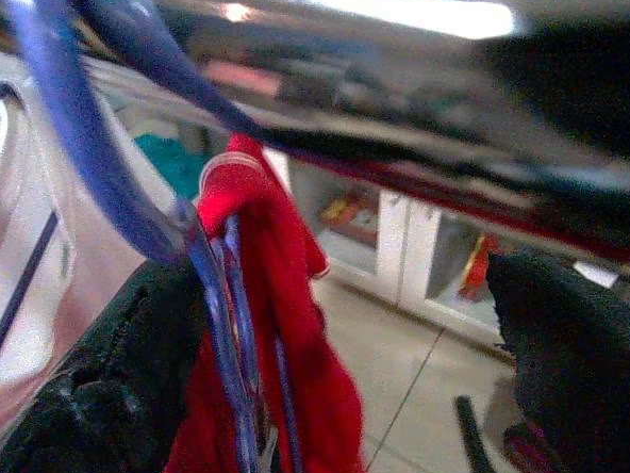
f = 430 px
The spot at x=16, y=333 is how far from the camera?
Somewhere near 25.8 centimetres.

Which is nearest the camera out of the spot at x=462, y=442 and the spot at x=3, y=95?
Looks like the spot at x=3, y=95.

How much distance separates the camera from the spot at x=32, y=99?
It's 27.2 centimetres away.

